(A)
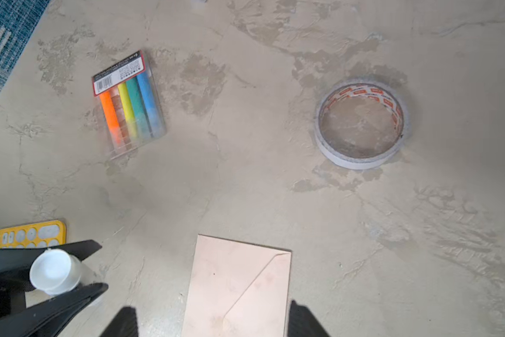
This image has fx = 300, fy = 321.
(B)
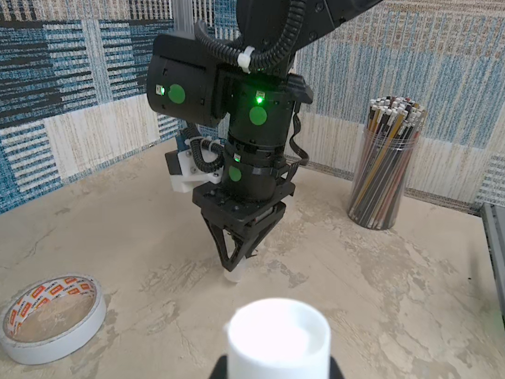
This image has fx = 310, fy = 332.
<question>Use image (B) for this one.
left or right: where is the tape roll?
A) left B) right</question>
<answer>A</answer>
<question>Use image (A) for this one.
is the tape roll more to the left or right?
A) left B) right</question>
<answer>B</answer>
